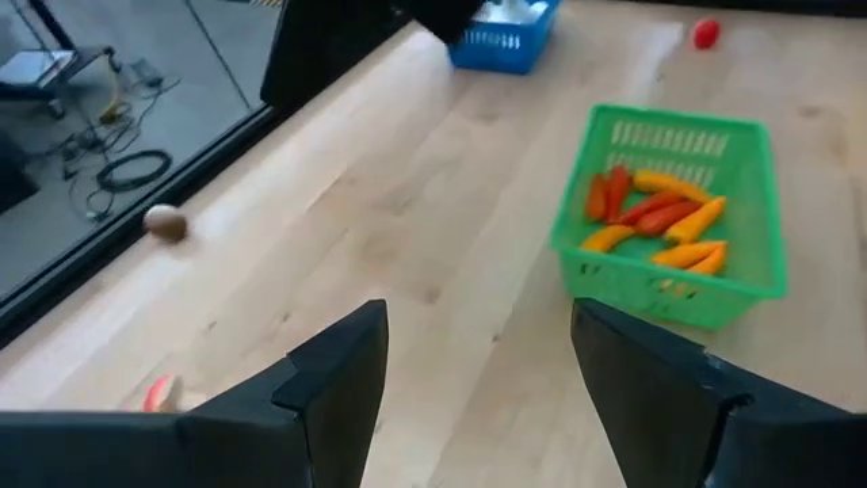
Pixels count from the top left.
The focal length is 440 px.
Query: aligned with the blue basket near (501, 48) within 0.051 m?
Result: No
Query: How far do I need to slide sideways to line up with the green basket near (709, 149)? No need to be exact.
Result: I'd say 7 in to the right.
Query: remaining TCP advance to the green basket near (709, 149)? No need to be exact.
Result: That'd be 9 in.
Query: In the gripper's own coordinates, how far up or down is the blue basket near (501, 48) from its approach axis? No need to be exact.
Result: You'd move 4 in up.
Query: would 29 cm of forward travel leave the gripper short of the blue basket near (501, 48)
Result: Yes
